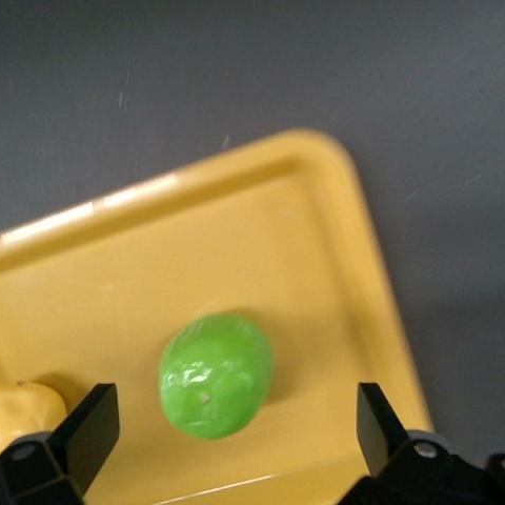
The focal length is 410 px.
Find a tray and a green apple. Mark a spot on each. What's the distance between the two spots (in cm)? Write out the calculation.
Tray: pixel (69, 302), depth ~ 30.5 cm
Green apple: pixel (217, 363), depth ~ 21.8 cm
Offset in the image plane ~ 12.1 cm
Depth offset = 30.5 - 21.8 = 8.7 cm
Distance = sqrt(offset in the image plane**2 + depth offset**2) = sqrt(12.1**2 + 8.7**2) = 14.9 cm
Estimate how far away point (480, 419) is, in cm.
29.7
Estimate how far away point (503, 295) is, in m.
0.285
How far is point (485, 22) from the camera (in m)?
0.265
